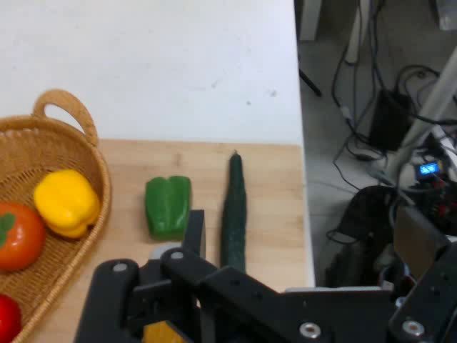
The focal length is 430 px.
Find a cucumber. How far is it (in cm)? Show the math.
Location: (233, 215)
Endpoints: (222, 212), (247, 212)
Span in the image = 247 - 222 = 25 px
Actual span ≈ 3.3 cm
Depth = focal length · actual span / span in the image = 430 · 3.3 / 25 = 56.8 cm
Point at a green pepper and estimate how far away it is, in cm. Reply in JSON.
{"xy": [168, 206], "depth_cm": 55.4}
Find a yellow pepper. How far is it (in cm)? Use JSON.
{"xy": [66, 202], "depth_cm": 54.2}
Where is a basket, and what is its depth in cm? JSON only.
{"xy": [21, 171], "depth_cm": 63.0}
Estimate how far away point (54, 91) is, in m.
0.582
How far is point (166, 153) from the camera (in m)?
0.662
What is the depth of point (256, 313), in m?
0.100
